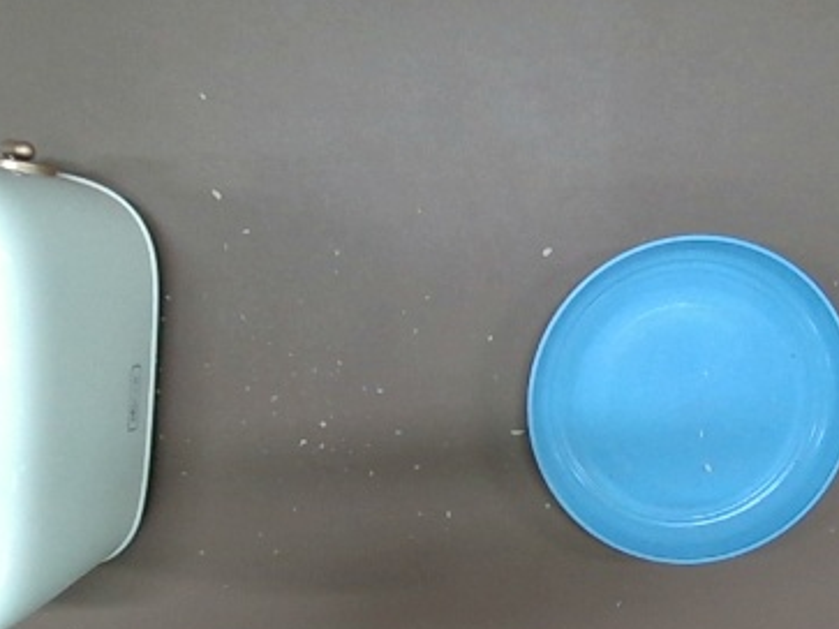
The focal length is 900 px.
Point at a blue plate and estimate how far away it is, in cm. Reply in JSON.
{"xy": [692, 391], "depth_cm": 55.5}
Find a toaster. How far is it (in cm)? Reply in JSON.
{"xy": [10, 257], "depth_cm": 37.9}
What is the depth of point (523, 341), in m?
0.550
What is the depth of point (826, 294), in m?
0.552
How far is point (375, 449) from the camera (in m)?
0.560
